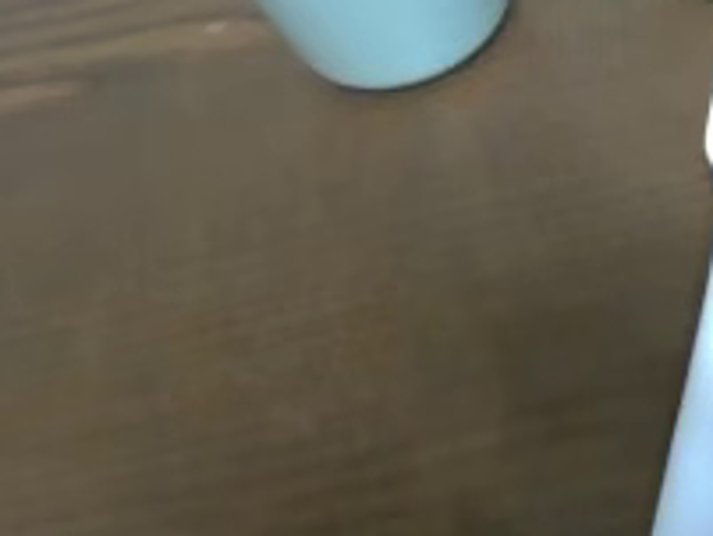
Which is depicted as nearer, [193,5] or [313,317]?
[313,317]

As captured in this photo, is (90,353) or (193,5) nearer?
(90,353)

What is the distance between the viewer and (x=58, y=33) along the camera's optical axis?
13.48 inches

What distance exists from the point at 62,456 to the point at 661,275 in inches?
5.09

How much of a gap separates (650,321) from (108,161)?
0.480 feet

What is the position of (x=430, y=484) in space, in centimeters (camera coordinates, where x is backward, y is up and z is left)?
(-22.4, -4.1, -1.5)

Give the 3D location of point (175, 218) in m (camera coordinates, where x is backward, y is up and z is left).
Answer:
(-0.287, 0.012, 0.040)

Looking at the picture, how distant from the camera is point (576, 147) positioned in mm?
258

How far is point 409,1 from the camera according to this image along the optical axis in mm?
261

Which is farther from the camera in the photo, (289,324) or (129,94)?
(129,94)

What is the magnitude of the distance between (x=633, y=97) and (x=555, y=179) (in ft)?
0.09

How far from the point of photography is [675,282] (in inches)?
9.01

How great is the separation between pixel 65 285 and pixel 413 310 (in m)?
0.09

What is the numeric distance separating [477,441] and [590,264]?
4.5 centimetres

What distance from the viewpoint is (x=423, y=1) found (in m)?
0.26

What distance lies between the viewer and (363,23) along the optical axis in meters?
0.27

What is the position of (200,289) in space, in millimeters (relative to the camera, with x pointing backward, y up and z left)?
(-271, -5, 33)

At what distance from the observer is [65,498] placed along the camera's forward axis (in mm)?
252

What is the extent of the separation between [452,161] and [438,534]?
0.09m

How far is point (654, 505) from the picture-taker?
20.5 centimetres

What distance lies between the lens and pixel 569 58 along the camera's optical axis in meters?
0.27
